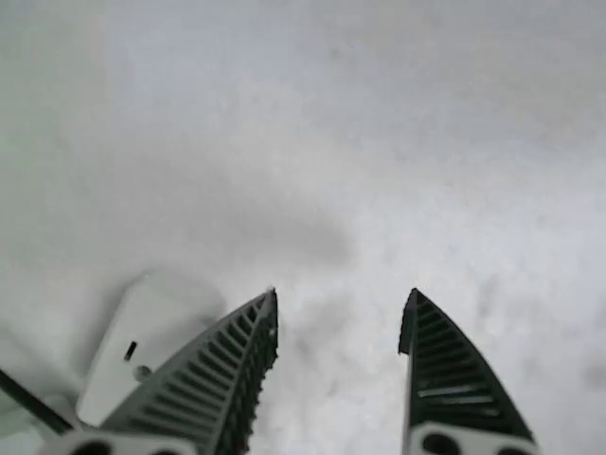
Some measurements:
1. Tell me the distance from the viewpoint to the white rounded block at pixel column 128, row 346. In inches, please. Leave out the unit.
5.0
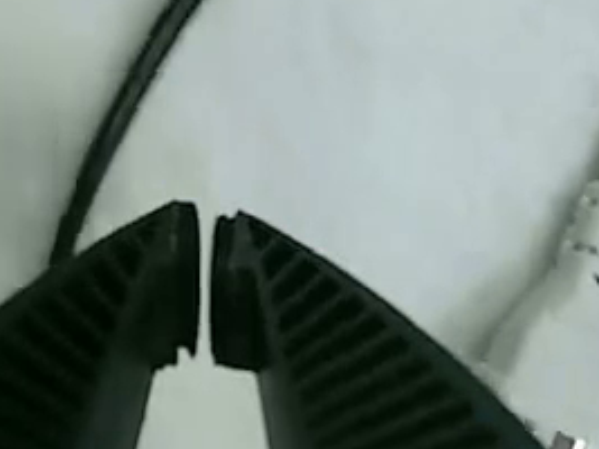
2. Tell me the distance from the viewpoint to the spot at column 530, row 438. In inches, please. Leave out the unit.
3.7
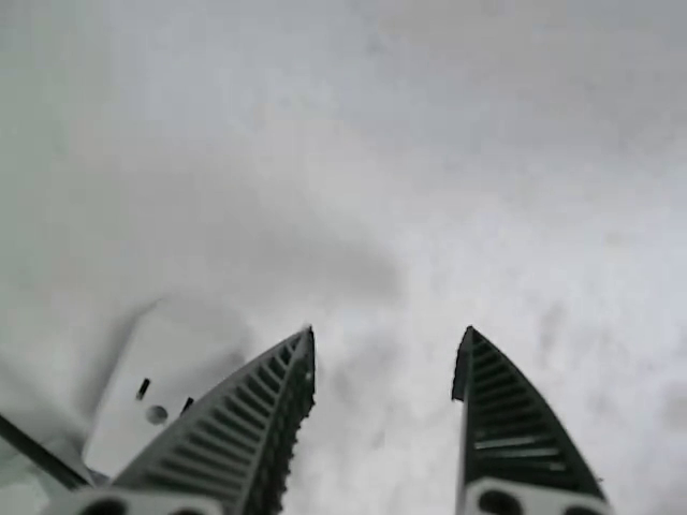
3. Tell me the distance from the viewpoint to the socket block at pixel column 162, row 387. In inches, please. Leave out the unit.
4.9
